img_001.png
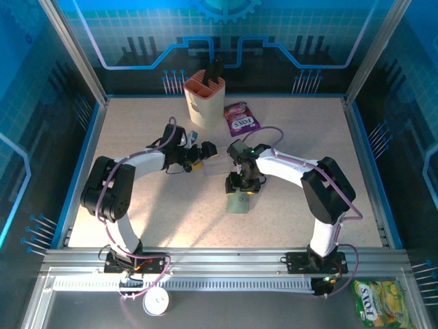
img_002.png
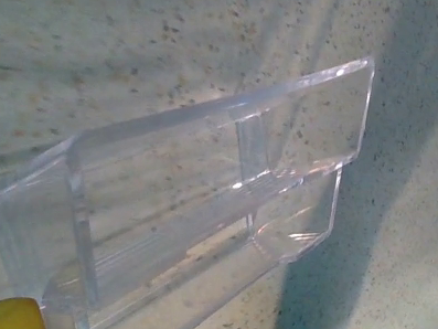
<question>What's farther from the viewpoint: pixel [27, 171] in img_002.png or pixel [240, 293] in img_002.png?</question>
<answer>pixel [240, 293] in img_002.png</answer>
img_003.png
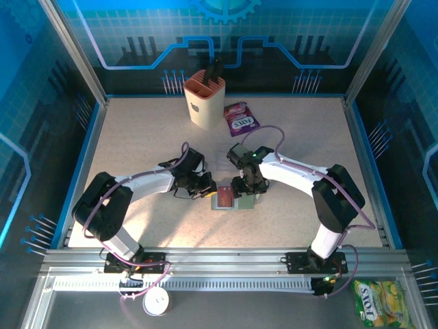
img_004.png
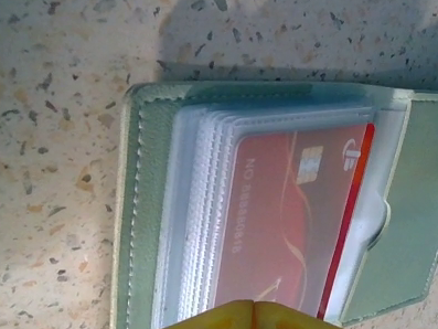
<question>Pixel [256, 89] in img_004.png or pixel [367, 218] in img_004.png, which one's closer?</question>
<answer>pixel [256, 89] in img_004.png</answer>
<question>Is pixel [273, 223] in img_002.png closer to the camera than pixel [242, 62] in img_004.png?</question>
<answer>No</answer>
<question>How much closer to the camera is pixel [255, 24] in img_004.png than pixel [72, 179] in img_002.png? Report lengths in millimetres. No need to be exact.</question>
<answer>26</answer>
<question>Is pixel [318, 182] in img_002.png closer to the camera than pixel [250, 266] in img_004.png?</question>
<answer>No</answer>
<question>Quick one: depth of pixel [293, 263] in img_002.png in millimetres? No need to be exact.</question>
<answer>232</answer>
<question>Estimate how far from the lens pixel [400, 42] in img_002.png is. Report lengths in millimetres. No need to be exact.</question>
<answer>290</answer>
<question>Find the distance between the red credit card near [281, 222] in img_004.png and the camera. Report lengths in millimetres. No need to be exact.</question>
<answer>121</answer>
